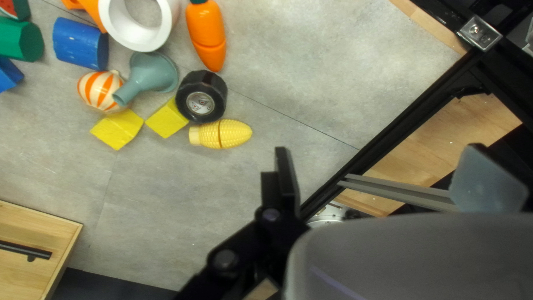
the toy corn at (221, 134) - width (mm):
36
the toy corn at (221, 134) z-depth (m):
0.362
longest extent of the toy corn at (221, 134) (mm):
79
